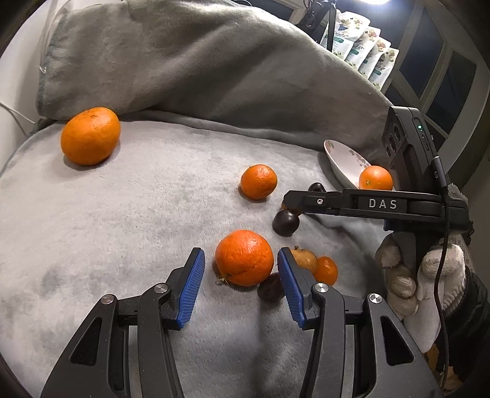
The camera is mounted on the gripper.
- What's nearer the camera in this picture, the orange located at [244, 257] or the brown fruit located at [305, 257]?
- the orange
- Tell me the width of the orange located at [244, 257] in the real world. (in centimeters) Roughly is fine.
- 4 cm
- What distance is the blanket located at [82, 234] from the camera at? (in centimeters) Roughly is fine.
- 11 cm
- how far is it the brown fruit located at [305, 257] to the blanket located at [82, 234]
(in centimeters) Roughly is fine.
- 18 cm
